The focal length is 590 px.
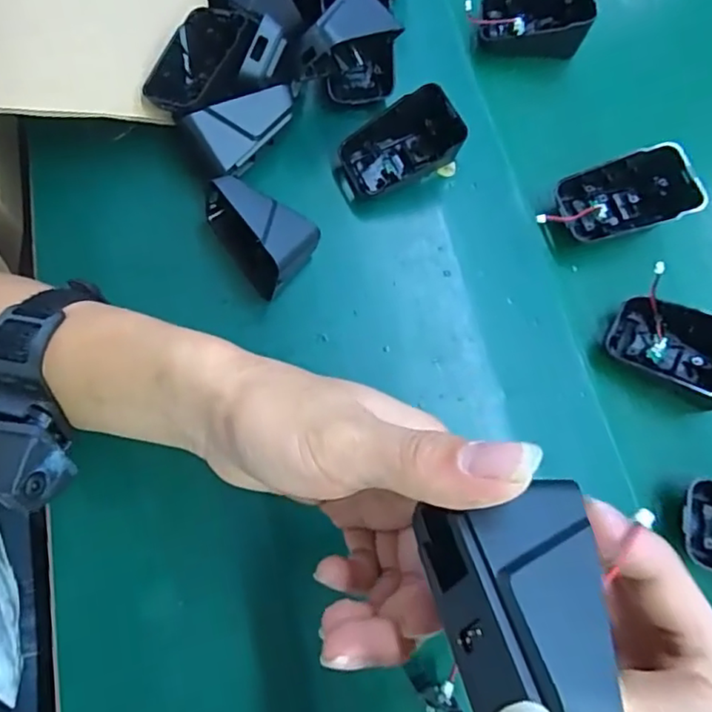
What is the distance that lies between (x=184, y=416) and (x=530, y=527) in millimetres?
129

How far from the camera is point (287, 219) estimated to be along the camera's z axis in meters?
0.32

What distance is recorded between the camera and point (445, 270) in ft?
1.16

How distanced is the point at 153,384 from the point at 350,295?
0.14 meters

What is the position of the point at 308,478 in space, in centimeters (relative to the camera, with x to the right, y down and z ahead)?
(-1.7, 3.7, 19.7)

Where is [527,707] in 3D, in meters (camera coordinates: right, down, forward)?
(0.036, 0.077, 0.153)

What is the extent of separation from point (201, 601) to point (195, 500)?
1.87 inches

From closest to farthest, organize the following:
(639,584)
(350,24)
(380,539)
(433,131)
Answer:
(639,584)
(380,539)
(350,24)
(433,131)

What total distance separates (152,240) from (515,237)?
0.23m

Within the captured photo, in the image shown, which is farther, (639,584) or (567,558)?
(639,584)

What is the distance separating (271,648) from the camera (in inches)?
12.07

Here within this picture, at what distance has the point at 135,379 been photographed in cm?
23.9

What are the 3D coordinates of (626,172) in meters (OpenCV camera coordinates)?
(0.154, -0.111, 0.360)

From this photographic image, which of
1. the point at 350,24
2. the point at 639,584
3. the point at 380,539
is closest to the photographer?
the point at 639,584

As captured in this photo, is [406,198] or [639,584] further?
[406,198]

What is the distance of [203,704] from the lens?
29.6 cm

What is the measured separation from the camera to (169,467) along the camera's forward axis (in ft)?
1.02

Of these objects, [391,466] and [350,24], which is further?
[350,24]

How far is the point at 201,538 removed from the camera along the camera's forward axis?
0.31 m

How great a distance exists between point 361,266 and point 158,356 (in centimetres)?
15.2

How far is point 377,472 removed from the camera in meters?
0.19

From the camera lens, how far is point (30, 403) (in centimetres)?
25.7

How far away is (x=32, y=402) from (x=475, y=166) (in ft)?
0.95
